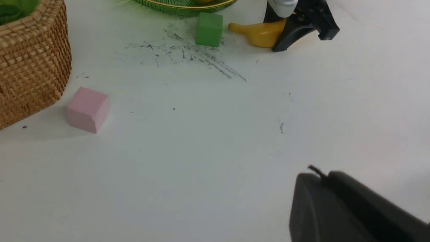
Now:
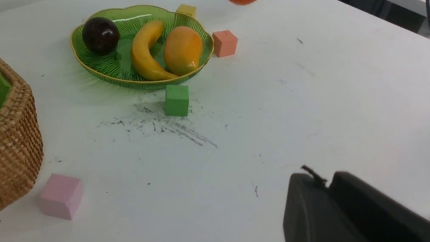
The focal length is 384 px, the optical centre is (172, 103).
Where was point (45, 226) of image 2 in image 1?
[70, 136]
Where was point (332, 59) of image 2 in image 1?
[377, 4]
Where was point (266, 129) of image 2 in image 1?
[299, 69]
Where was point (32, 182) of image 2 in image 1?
[59, 93]
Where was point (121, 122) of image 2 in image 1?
[150, 46]
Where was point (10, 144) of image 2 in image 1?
[41, 51]
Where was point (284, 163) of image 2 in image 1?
[314, 104]
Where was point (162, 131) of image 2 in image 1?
[191, 59]
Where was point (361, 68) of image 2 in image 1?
[407, 17]
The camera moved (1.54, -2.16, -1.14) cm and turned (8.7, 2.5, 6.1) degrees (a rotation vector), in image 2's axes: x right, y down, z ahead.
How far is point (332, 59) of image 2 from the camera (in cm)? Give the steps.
Same point in image 1: (377, 4)
Lens distortion: small
Without the rotation = (377, 4) rotated by (-8.7, -2.5, -6.1) degrees = (342, 47)
Disparity in y = 47 - 59 = -12 px
Pixels from centre = 47 - 103 = -56 px
Depth = (focal length · move down - pixels from centre · move ahead) / disparity = (384 · (-2.16) - (-56) · (-1.14)) / (-12) = (-829.44 - 63.84) / (-12) = -893.28 / (-12) = 74.4 cm
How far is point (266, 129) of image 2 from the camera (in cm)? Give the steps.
Same point in image 1: (299, 69)
Lens distortion: small
Without the rotation = (299, 69) rotated by (-8.7, -2.5, -6.1) degrees = (279, 115)
Disparity in y = 115 - 129 = -14 px
Pixels from centre = 115 - 103 = 12 px
Depth = (focal length · move down - pixels from centre · move ahead) / disparity = (384 · (-2.16) - 12 · (-1.14)) / (-14) = (-829.44 - (-13.68)) / (-14) = -815.76 / (-14) = 58.3 cm
